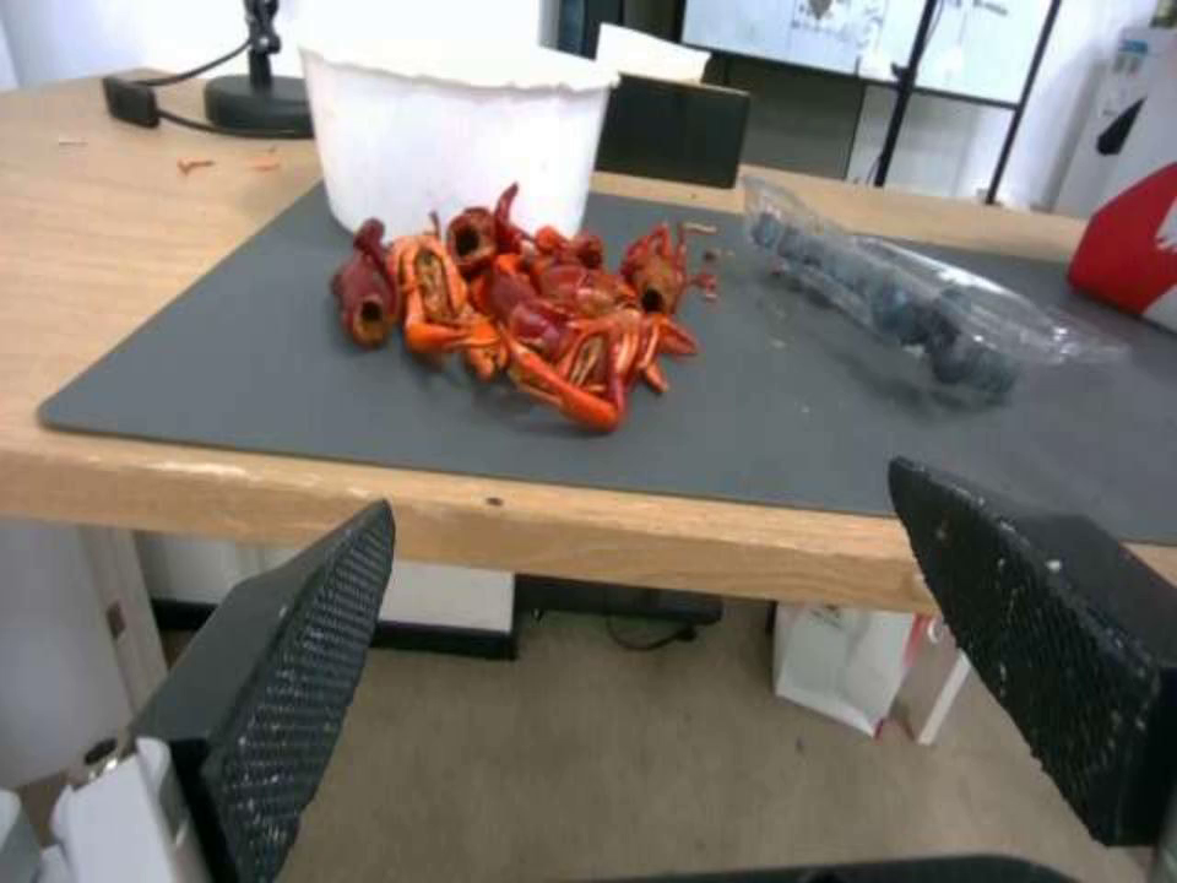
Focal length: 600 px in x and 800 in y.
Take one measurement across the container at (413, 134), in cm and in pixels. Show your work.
Real span ≈ 18.8 cm
Opposite edges: (314, 125), (595, 152)
Span in the image = √((595 − 314)² + (152 − 125)²) = 282 px
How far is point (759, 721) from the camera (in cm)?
116.5
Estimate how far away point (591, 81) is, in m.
0.392
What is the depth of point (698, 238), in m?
0.515
